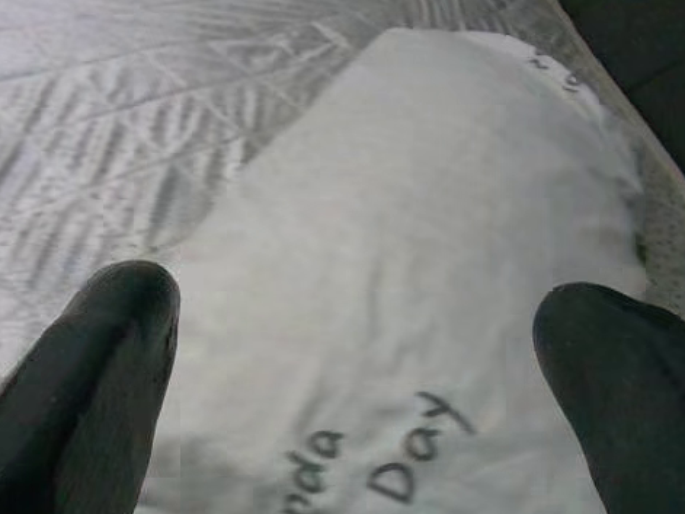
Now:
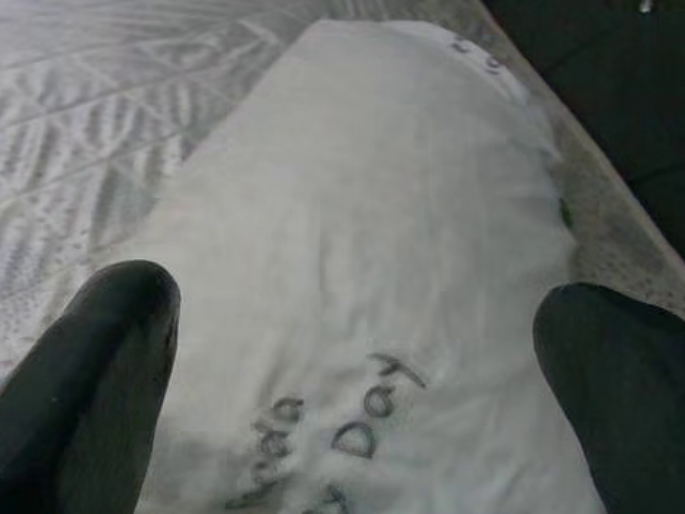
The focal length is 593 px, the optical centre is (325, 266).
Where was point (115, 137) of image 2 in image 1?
[179, 137]
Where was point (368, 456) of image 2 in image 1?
[406, 501]
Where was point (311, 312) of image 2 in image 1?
[358, 342]
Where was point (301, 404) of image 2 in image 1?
[339, 438]
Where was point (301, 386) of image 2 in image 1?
[341, 420]
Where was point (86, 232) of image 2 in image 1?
[142, 232]
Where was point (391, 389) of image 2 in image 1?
[436, 432]
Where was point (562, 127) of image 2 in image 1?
[643, 152]
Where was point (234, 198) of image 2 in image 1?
[289, 214]
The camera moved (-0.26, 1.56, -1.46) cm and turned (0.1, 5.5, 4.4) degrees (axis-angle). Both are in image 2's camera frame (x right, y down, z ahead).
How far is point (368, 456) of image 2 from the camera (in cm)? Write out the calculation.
In image 1: (406, 501)
Lens distortion: small
With the camera's turn undone = (406, 501) rotated by (-0.1, -5.5, -4.4) degrees = (366, 495)
Parallax in y = 495 - 456 = 39 px
Pixels from centre = 495 - 266 = 229 px
Depth = (focal length * move down - pixels from centre * move ahead) / parallax = (593 * 1.56 - 229 * (-1.46)) / 39 = (925.08 - (-334.34)) / 39 = 1259.42 / 39 = 32.3 cm
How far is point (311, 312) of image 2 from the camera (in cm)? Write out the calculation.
In image 1: (358, 342)
Lens distortion: small
With the camera's turn undone = (358, 342) rotated by (-0.1, -5.5, -4.4) degrees = (307, 342)
Parallax in y = 342 - 312 = 30 px
Pixels from centre = 342 - 266 = 76 px
Depth = (focal length * move down - pixels from centre * move ahead) / parallax = (593 * 1.56 - 76 * (-1.46)) / 30 = (925.08 - (-110.96)) / 30 = 1036.04 / 30 = 34.5 cm
